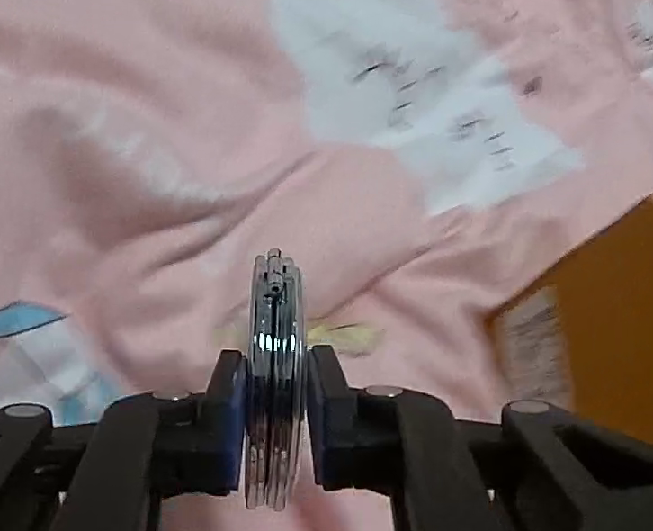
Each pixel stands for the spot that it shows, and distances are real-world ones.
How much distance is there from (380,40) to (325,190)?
0.123m

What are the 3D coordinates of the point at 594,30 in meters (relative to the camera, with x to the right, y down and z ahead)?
(0.303, -0.254, 0.670)

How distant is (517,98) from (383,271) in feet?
0.784

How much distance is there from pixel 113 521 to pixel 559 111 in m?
0.493

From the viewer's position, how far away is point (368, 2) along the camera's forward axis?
382 mm

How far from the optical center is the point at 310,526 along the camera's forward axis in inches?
8.72

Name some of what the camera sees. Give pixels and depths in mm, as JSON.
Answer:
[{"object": "orange box", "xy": [620, 324], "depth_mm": 264}, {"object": "pink duvet", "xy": [98, 36], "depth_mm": 245}, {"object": "round silver compact", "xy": [275, 378], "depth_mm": 131}]

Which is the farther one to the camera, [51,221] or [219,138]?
[219,138]

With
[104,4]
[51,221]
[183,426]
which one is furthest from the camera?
[104,4]

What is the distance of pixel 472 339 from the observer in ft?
0.999

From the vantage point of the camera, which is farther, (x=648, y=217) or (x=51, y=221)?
(x=648, y=217)

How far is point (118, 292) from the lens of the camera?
240mm

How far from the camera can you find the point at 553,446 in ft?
0.283

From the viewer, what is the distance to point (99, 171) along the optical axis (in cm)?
22.7

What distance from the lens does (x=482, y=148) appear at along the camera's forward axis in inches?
16.72

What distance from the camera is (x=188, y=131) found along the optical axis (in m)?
0.268

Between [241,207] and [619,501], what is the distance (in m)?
0.225

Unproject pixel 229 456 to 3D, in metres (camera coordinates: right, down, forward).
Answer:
(-0.015, 0.030, 0.100)
